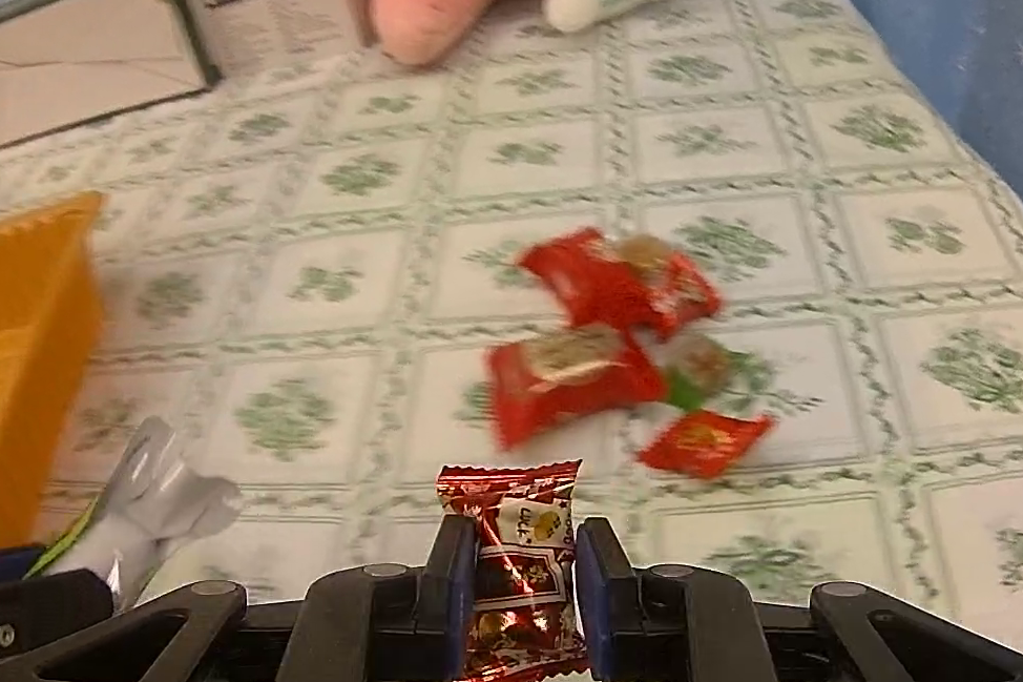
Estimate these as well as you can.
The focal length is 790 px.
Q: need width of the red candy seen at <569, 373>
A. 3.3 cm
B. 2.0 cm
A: A
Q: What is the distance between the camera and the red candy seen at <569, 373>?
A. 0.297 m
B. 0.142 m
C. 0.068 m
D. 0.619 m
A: A
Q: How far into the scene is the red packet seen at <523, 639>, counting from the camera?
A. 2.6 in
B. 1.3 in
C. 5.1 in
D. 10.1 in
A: C
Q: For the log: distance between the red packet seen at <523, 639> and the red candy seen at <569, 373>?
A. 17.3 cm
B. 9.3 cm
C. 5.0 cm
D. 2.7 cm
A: A
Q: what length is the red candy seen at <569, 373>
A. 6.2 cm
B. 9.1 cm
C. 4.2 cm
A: A
